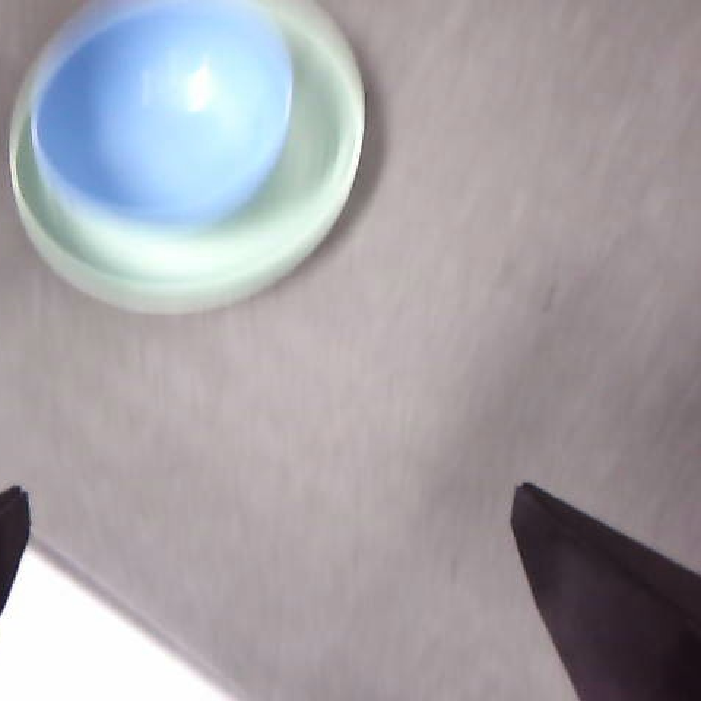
How do I reposition the tool tip sideways and up or down so it's aimed at the blue bowl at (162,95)?
Answer: Shift it 2.5 inches to the left and 2.8 inches up.
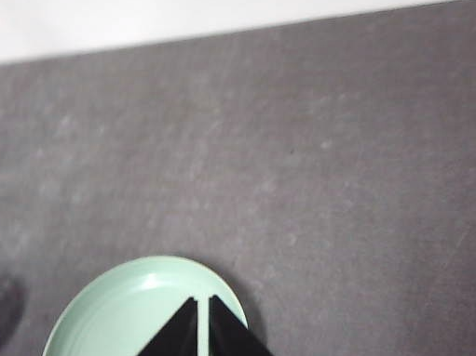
How do I reposition the tool tip sideways and up or down so it's aimed at the green plate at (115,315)?
Answer: Shift it 3.5 inches to the left and 7.3 inches down.
